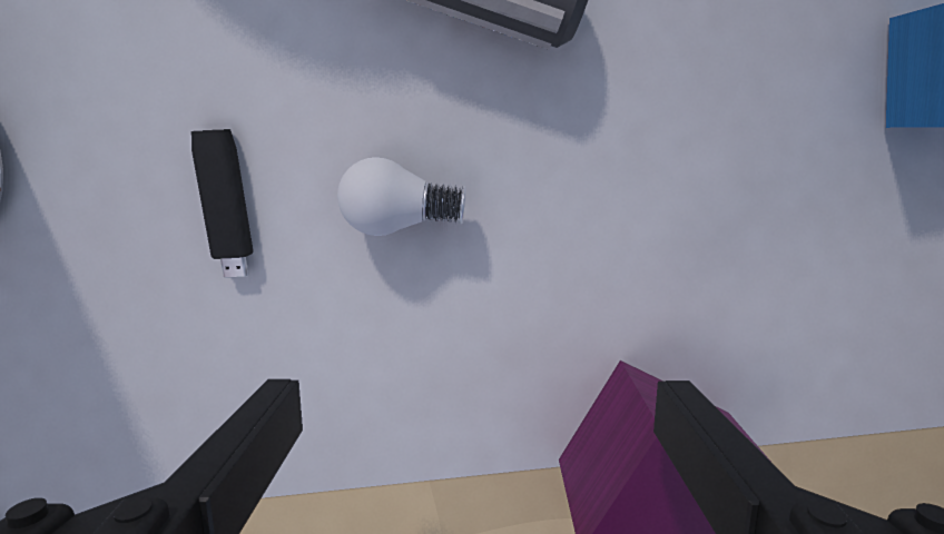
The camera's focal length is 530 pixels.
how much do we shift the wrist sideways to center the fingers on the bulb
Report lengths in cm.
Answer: left 2.4
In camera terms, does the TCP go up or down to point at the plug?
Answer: up
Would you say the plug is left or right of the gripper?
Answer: left
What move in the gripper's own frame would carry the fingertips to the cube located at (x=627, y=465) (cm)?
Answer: right 4.2; down 2.8; forward 1.9
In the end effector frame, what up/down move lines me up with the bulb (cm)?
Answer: up 4.5
